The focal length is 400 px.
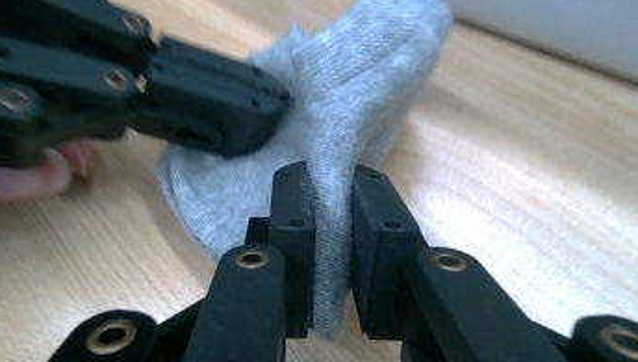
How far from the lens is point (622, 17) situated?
0.406 feet

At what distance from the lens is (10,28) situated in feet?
0.338

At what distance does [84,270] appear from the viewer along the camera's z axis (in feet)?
0.422

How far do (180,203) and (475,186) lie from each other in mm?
88

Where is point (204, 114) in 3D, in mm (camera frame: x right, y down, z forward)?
(-29, -17, 101)

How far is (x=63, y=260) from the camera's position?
131 mm

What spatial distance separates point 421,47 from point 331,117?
0.026 m

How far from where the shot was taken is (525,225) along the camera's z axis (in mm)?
119

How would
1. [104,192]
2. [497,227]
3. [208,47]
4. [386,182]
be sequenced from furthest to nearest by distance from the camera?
[208,47] > [104,192] > [497,227] > [386,182]

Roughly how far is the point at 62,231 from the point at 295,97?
0.100 metres

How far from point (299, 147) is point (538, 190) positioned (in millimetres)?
75

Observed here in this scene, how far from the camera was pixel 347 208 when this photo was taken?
3.43 inches

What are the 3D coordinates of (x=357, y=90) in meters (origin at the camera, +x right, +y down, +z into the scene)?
(0.008, -0.020, 0.091)

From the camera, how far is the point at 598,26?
0.427ft

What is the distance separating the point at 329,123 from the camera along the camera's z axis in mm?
90

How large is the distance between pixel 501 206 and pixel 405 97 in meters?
0.050

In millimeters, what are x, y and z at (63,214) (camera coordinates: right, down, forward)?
(-93, 12, 141)

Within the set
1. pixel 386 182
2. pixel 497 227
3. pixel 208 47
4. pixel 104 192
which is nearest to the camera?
pixel 386 182

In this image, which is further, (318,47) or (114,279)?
(114,279)

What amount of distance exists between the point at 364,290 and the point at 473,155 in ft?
0.248

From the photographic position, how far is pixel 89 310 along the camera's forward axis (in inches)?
4.77

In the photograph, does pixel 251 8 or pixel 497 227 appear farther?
pixel 251 8

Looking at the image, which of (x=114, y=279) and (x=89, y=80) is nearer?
(x=89, y=80)
